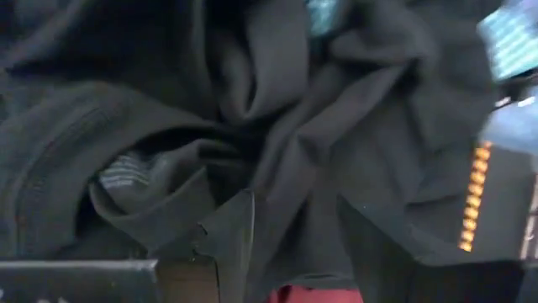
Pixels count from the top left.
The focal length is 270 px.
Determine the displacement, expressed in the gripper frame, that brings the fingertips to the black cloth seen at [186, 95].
59 mm left; 34 mm up; 62 mm forward

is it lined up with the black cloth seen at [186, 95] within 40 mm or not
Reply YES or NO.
NO

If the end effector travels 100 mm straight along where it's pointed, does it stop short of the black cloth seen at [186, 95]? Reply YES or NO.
NO

